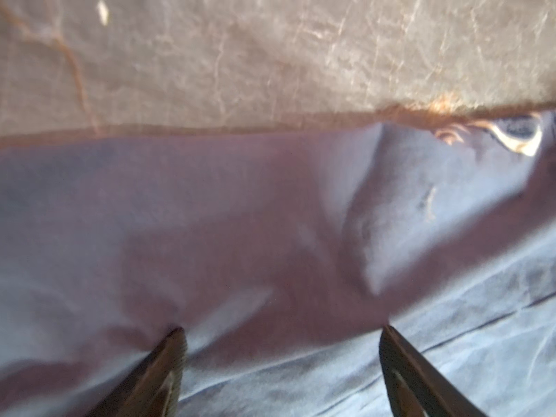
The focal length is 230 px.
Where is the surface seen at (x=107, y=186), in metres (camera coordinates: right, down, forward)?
(-0.059, -0.007, 0.082)

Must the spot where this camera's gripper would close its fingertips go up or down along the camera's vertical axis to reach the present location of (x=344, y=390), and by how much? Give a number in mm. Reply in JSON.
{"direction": "down", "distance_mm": 40}

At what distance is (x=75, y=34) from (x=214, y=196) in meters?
0.062

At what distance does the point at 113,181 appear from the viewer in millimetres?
82

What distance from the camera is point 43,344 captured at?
0.274 ft

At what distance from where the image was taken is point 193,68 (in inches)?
3.28

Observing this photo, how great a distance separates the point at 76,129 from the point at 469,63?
0.173m

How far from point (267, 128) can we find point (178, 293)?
7.0cm

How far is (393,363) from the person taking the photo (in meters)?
0.083

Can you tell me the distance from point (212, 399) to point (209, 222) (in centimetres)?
7.7

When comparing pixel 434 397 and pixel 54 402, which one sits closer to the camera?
pixel 434 397

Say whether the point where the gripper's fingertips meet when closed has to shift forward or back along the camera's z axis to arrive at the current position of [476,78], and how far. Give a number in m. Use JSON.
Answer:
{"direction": "forward", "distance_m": 0.024}

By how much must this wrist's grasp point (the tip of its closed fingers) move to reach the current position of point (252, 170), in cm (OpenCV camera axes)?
(-1.1, -6.4, 0.0)

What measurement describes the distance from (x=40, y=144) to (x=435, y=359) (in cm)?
20.2

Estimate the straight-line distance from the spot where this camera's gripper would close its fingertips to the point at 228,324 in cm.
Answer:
2.4

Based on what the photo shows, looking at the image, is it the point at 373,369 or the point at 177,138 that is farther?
the point at 373,369

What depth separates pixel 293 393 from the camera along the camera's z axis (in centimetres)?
11.6

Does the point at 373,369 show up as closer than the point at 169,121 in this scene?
No

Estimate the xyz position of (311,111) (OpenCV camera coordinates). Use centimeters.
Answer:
(1.4, -3.8, 9.8)

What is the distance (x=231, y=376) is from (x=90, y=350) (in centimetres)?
5.5

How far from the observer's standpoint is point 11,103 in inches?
2.83

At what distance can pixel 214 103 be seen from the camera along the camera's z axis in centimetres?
8.7

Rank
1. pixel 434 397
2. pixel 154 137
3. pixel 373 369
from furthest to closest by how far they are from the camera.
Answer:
1. pixel 373 369
2. pixel 154 137
3. pixel 434 397

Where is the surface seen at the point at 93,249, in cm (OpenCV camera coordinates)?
(-6.5, 1.3, 8.3)

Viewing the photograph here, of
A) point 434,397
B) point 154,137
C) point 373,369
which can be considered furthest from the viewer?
point 373,369

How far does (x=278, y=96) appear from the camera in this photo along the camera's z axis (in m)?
0.093

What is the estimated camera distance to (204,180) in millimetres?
90
